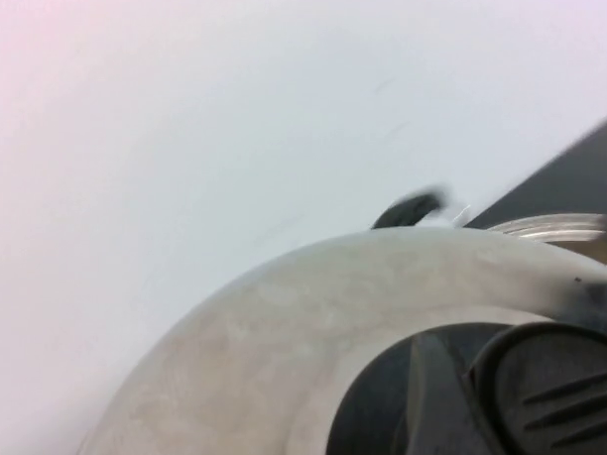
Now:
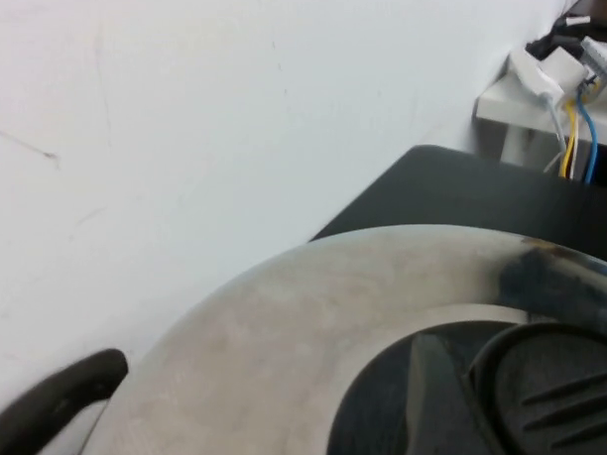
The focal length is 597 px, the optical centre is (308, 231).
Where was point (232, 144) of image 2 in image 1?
[455, 100]
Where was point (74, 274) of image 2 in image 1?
[363, 185]
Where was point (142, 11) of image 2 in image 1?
[409, 8]
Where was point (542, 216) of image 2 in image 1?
out of view
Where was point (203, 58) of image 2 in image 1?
[441, 38]
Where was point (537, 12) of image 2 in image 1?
out of view
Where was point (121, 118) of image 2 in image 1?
[393, 81]
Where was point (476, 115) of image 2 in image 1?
out of view
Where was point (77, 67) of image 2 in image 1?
[374, 48]
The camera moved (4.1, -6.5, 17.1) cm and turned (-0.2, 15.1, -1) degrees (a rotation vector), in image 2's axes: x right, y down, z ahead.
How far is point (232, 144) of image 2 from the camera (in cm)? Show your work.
Match in image 1: (455, 100)
Lens distortion: small
Corrected for the turn = (455, 100) rotated by (0.2, -15.1, 1) degrees = (297, 103)
Shift in x = 297 - 232 = 65 px
Pixels from centre = 297 - 308 = -11 px
Depth = (focal length * move right - pixels from centre * move ahead) / shift = (597 * 4.1 - (-11) * 17.1) / 65 = (2447.7 - (-188.1)) / 65 = 2635.8 / 65 = 40.6 cm
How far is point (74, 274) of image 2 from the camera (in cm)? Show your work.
Match in image 1: (363, 185)
Lens distortion: small
Corrected for the turn = (363, 185) rotated by (0.2, -15.1, 1) degrees = (205, 182)
Shift in x = 205 - 74 = 131 px
Pixels from centre = 205 - 308 = -103 px
Depth = (focal length * move right - pixels from centre * move ahead) / shift = (597 * 4.1 - (-103) * 17.1) / 131 = (2447.7 - (-1761.3)) / 131 = 4209 / 131 = 32.1 cm
